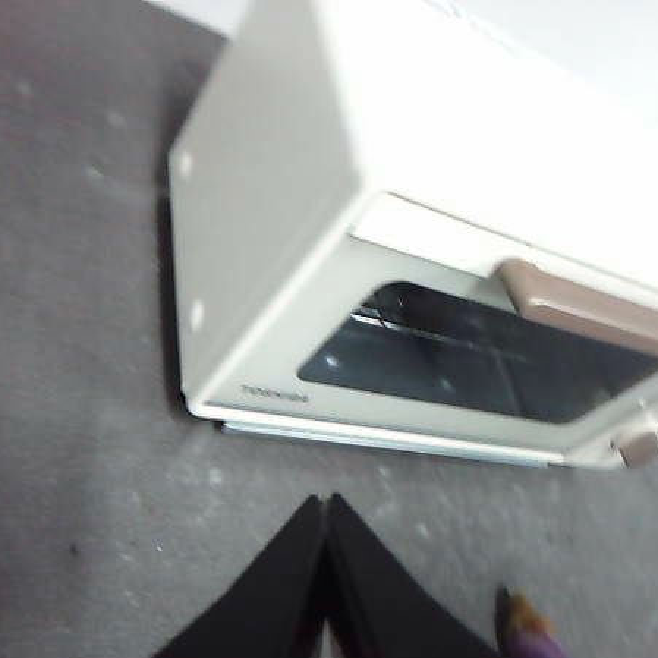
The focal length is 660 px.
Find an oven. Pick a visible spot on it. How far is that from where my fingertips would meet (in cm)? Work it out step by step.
Where the fingertips would meet: pixel (331, 512), depth: about 12.3 cm
Oven: pixel (433, 220), depth: about 25.6 cm
Ahead = object depth - fingertip depth = 25.6 - 12.3 = 13.3 cm
Right of the fingertips: about 4.0 cm
Down from the fingertips: about -8.1 cm
Total distance = sqrt(ahead^2 + right^2 + down^2) = sqrt(13.3^2 + 4.0^2 + (-8.1)^2) = 16.1 cm
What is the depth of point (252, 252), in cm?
31.0
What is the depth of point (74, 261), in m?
0.407
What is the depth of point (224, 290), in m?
0.330
